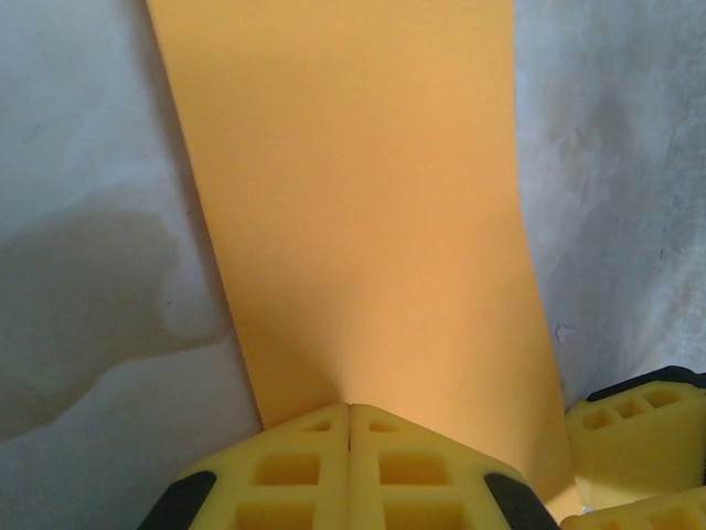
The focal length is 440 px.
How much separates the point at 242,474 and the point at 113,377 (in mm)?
24

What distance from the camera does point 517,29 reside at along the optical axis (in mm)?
124

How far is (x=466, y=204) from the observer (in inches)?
4.58

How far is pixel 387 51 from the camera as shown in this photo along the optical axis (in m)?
0.093

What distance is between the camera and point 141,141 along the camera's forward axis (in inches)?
2.55

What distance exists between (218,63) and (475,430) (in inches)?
4.65

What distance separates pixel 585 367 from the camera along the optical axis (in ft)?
0.591

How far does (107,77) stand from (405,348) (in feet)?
0.268

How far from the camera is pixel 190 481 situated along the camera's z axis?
0.201 ft

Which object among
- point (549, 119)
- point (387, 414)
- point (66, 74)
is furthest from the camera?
point (549, 119)

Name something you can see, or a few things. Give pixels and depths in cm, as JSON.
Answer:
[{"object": "paper", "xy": [353, 210], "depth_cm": 9.1}]

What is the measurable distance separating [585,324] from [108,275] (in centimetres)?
17.5

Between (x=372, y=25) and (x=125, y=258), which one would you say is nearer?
(x=125, y=258)

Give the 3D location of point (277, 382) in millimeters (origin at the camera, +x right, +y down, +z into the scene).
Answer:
(-13, 22, 84)

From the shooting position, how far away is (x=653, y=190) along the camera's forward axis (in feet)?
0.697

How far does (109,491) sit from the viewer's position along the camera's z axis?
67 mm

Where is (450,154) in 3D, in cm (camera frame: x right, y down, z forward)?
(2.6, -2.9, 10.9)

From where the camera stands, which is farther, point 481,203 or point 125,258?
point 481,203
